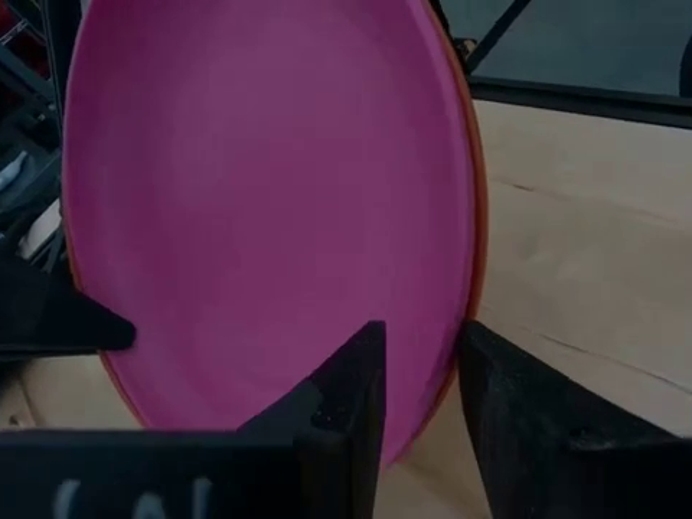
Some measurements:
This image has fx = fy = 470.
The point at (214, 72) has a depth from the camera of 19.4 centimeters.
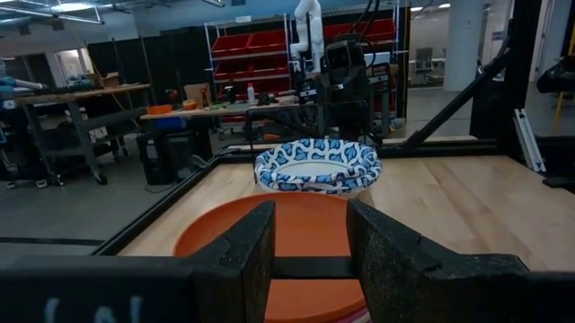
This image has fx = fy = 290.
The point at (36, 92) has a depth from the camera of 330.4 centimeters.
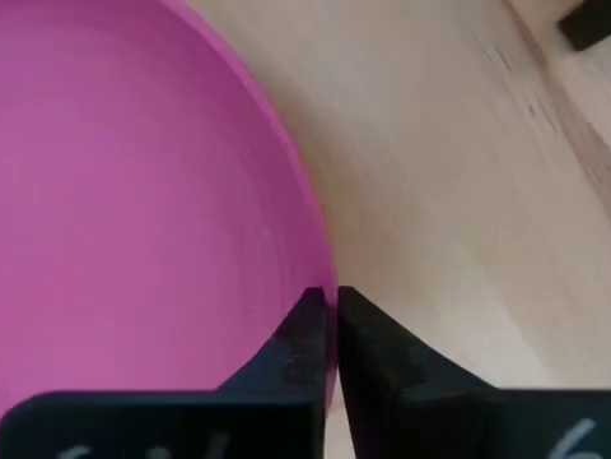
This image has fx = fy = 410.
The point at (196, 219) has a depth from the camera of 12.8 centimeters.
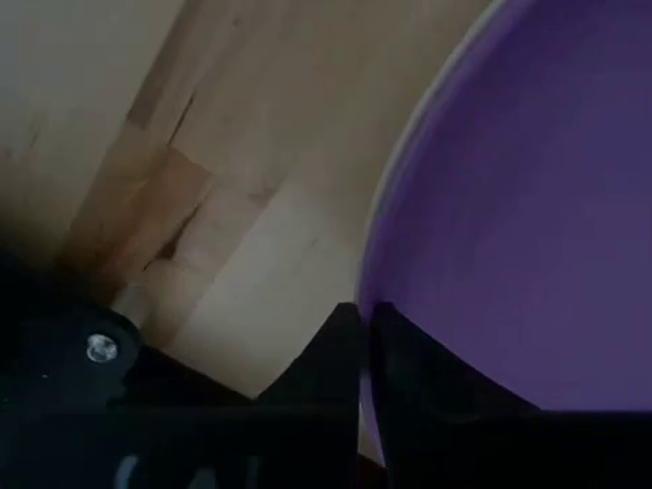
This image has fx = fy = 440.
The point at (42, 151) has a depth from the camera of 12.8 centimeters.
